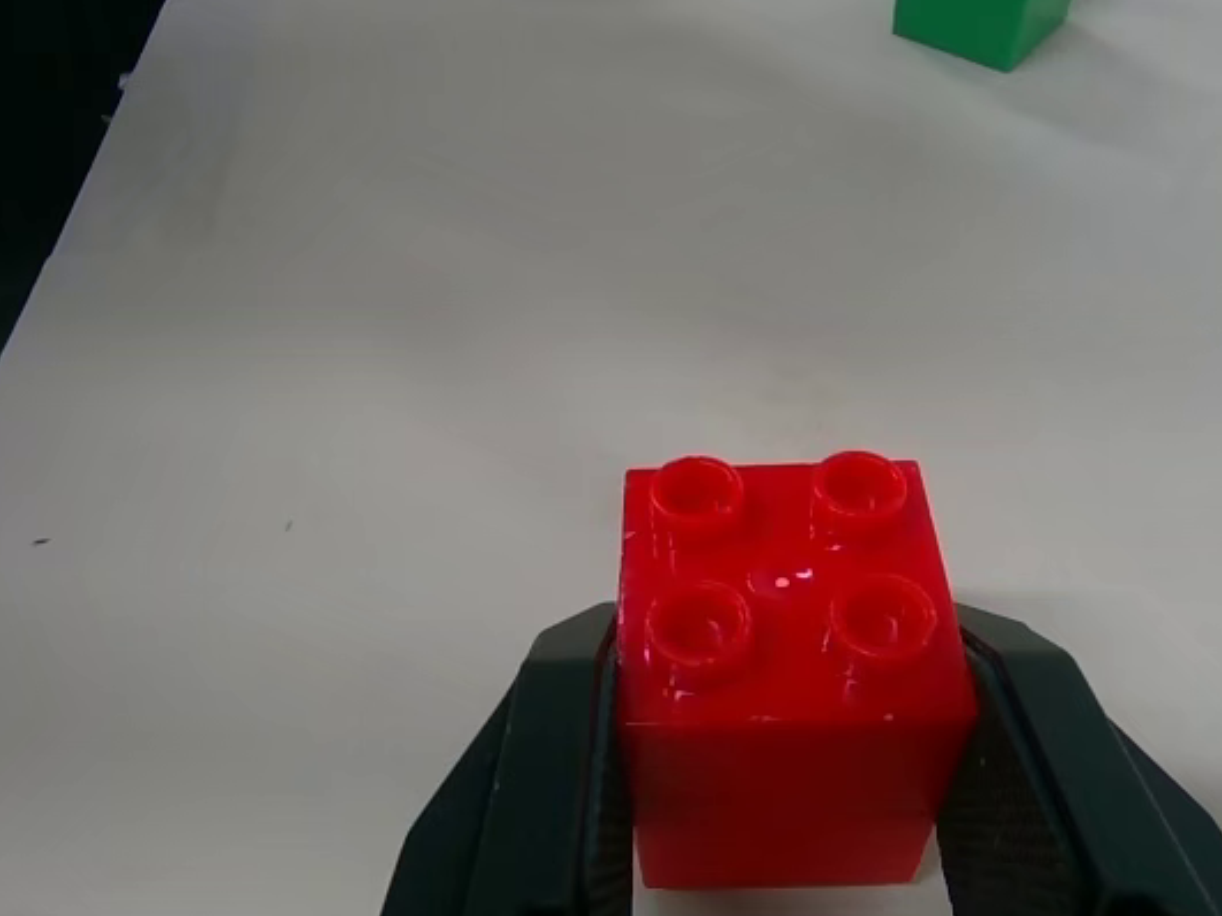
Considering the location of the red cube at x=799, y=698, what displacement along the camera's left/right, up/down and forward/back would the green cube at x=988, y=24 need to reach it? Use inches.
2 inches left; 5 inches down; 4 inches back

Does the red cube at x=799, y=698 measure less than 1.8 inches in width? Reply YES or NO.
YES

